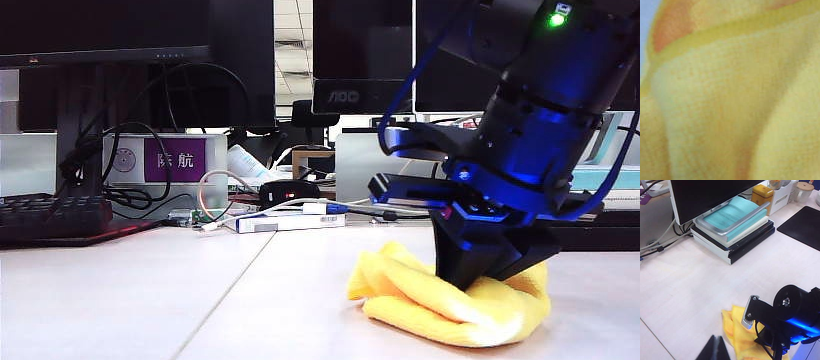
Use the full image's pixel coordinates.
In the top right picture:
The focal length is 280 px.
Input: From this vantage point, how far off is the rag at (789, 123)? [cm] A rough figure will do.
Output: I'd estimate 11 centimeters.
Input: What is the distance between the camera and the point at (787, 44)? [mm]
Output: It's about 109 millimeters away.
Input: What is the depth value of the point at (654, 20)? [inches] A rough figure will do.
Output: 5 inches from the camera.
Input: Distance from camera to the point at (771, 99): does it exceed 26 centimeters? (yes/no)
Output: No.
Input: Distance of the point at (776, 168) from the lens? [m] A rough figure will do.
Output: The camera is 0.10 meters from the point at (776, 168).
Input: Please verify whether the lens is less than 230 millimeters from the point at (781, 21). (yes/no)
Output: Yes.
